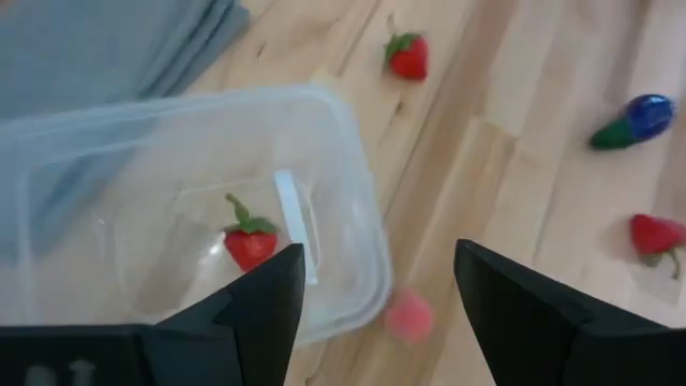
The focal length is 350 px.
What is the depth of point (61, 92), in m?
0.225
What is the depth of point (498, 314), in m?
0.079
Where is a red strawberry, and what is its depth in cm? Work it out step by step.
Location: (405, 47)
Endpoints: (407, 33), (407, 78)
Span in the image = 78 − 33 = 45 px
Physical span ≈ 3.3 cm
Depth = focal length × physical span ÷ span in the image = 350 × 3.3 ÷ 45 = 25.7 cm
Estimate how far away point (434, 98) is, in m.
0.289
